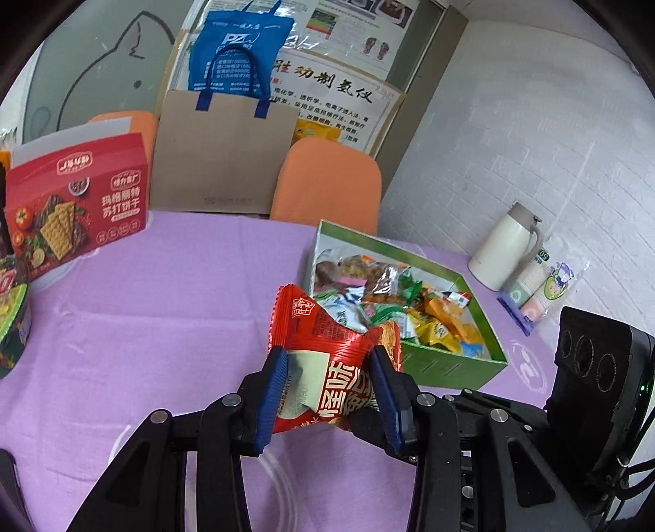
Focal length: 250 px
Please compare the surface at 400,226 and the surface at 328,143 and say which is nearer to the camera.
The surface at 328,143 is in front.
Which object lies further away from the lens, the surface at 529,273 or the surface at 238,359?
It would be the surface at 529,273.
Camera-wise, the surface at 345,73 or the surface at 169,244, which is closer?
The surface at 169,244 is closer.
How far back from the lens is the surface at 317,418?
About 11 centimetres.
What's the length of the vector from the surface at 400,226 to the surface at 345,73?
Best guess: 72 centimetres.
